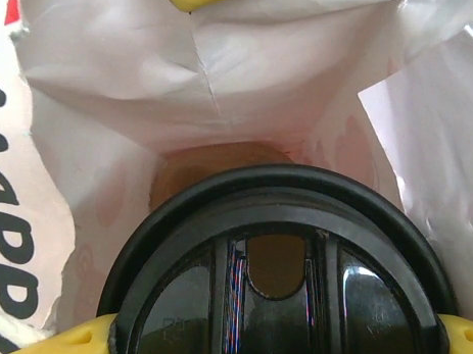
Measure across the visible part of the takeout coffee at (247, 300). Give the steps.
Physical size ≈ 8.3 cm
Edge pixels: (99, 300), (455, 300)
Size in pixels = 455 - 99 = 356 px
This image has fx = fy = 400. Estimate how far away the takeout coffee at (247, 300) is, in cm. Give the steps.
Distance = focal length · physical size / size in pixels = 400 · 8.3 / 356 = 9.3 cm
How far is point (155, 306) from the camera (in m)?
0.08
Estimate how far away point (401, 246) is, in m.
0.10
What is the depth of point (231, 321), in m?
0.08
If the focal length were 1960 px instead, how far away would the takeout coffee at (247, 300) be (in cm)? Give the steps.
Distance = focal length · physical size / size in pixels = 1960 · 8.3 / 356 = 45.7 cm
